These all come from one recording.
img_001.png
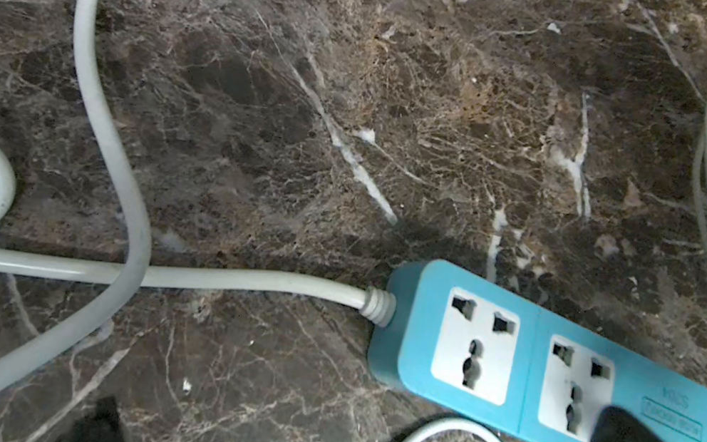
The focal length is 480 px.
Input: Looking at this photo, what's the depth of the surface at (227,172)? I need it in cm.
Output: Around 20.6 centimeters.
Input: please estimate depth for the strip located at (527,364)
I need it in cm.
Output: About 20.3 centimeters from the camera.
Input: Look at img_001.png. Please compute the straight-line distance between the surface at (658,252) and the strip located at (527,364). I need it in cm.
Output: Straight line: 13.1 centimeters.
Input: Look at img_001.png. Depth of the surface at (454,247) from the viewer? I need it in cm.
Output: Its depth is about 23.6 centimeters.
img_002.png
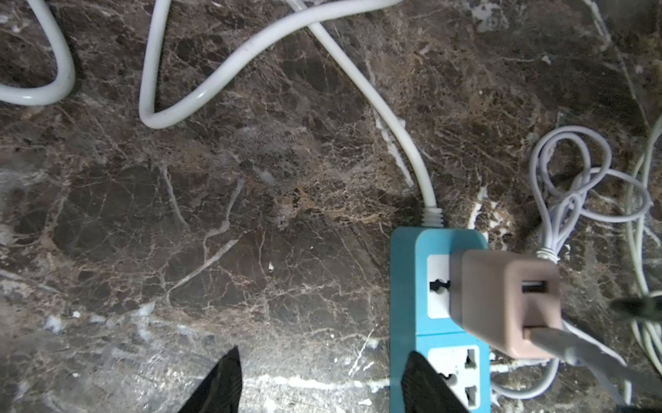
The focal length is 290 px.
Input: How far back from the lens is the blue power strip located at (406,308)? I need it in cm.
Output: That's 17.5 centimeters.
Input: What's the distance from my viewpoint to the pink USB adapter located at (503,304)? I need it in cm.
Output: Maybe 13.5 centimeters.
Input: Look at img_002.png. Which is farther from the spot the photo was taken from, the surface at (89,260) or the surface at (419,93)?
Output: The surface at (419,93) is more distant.
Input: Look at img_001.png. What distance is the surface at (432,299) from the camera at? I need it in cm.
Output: Close to 19.4 centimeters.
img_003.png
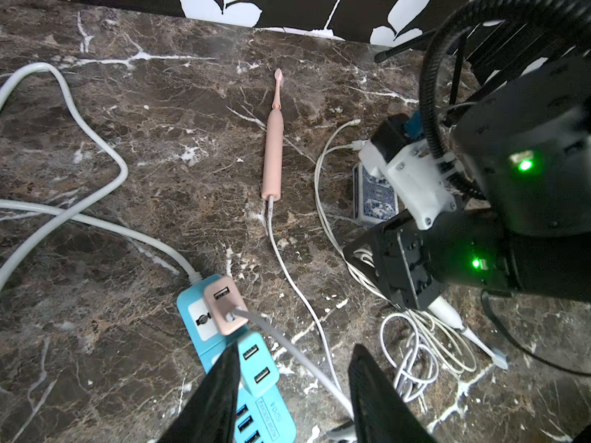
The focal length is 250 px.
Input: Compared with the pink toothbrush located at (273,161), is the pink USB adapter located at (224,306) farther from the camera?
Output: Nope
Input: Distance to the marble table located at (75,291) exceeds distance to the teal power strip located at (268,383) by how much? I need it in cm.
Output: 4.0 centimeters, approximately.
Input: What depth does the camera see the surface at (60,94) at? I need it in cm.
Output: Around 28.8 centimeters.
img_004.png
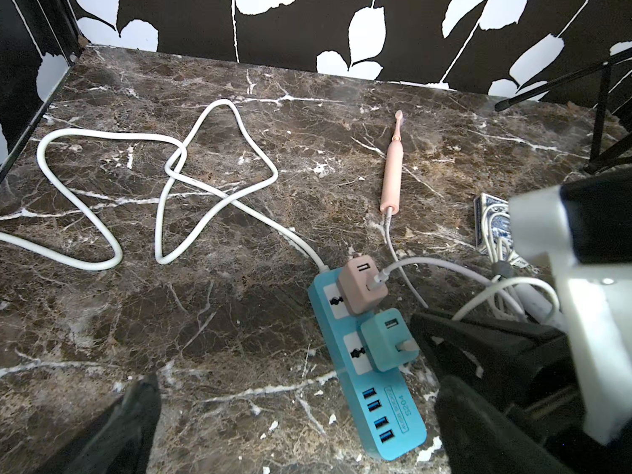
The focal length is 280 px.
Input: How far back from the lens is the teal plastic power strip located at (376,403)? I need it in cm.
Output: Depth: 25.7 centimeters.
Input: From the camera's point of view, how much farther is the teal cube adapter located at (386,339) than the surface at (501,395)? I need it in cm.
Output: That's about 9.6 centimeters.
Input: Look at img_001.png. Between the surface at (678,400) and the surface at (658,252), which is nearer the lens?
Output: The surface at (678,400), by the look of it.
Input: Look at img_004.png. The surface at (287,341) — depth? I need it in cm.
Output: 29.3 centimeters or so.
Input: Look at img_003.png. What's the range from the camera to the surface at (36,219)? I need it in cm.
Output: 24.1 centimeters from the camera.
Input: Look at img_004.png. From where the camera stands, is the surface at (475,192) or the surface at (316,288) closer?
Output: the surface at (316,288)
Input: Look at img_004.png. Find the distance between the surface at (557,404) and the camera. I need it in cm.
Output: Maybe 12.4 centimeters.
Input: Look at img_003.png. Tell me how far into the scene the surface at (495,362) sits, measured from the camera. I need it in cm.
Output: Looks like 34.7 centimeters.
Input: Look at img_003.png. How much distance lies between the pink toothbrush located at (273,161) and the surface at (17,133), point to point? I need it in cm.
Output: Best guess: 28.1 centimeters.
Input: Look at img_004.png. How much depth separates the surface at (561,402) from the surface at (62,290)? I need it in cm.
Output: About 14.0 centimeters further away.
